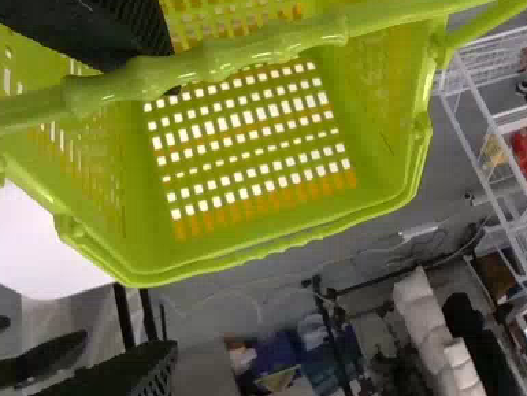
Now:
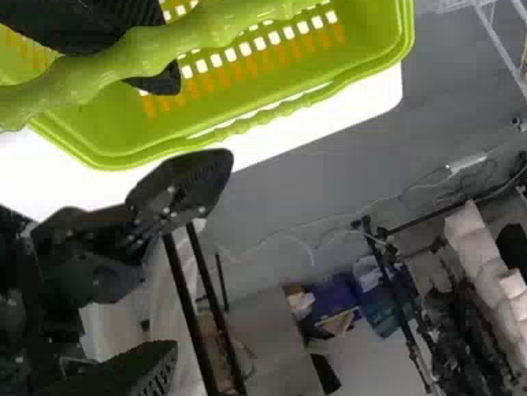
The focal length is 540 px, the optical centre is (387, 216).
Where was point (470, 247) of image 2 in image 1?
[416, 313]
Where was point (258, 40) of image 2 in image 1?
[281, 179]
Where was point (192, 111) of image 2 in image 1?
[218, 238]
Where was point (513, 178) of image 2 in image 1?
[462, 248]
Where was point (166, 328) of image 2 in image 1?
hidden
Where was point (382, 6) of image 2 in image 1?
[392, 164]
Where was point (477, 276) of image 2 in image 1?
[421, 342]
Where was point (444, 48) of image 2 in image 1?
hidden
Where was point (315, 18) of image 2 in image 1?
[331, 164]
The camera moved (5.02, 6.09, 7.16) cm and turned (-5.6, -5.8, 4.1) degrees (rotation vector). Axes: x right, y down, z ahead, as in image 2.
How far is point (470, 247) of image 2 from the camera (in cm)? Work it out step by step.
In image 1: (416, 313)
Lens distortion: small
Corrected for the turn = (416, 313) rotated by (5.6, 5.8, -4.1) degrees = (476, 256)
Parallax in y = 256 − 247 = 9 px, too small to triangulate
Estimated depth ≈ 329.7 cm
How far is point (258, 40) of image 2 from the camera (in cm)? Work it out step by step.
In image 1: (281, 179)
Lens distortion: small
Corrected for the turn = (281, 179) rotated by (5.6, 5.8, -4.1) degrees = (332, 132)
Parallax in y = 132 − 40 = 92 px
Pixels from centre = 132 − 216 = -84 px
Depth = (focal length × move down − pixels from centre × move ahead) / parallax = (540 × 6.09 − (-84) × 7.16) / 92 = (3288.6 − (-601.44)) / 92 = 3890.04 / 92 = 42.3 cm
